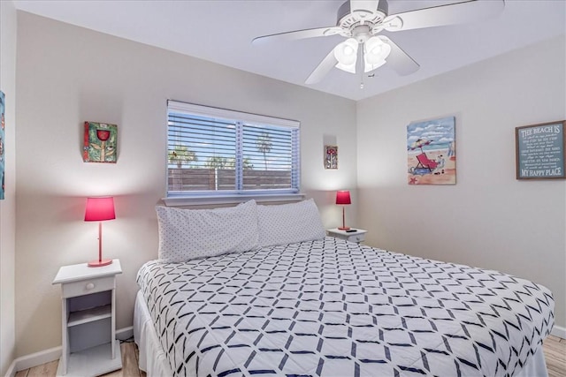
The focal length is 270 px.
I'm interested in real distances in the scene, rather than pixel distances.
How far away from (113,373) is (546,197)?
3.59 meters

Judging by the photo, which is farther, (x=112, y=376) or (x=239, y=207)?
(x=239, y=207)

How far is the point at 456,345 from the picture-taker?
1008mm

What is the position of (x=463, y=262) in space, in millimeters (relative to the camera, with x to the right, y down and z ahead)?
(1875, 770, 2830)

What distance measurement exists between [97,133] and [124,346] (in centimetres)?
169

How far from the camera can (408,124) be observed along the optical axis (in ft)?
10.9

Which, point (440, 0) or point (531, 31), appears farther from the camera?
point (531, 31)

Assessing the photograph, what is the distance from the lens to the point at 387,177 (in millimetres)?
3566

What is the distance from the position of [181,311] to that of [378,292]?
102 centimetres

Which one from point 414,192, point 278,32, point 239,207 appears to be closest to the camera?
point 278,32

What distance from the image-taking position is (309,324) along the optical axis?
1159mm

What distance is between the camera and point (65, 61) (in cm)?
205

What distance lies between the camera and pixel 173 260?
2.08 m

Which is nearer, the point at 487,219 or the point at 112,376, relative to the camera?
the point at 112,376

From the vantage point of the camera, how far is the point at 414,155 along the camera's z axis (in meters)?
3.25

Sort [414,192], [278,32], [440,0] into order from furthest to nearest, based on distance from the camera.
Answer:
[414,192], [278,32], [440,0]

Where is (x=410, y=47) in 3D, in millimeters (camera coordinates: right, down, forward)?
(1117, -1237, 2387)

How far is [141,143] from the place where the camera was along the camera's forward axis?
2.35 m

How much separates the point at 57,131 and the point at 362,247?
8.58 ft

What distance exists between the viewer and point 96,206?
6.33ft

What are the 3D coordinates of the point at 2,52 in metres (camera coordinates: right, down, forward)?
(-1.71, -0.83, 1.66)

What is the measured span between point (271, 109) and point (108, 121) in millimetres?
1623

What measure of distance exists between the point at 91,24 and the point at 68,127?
2.66 ft
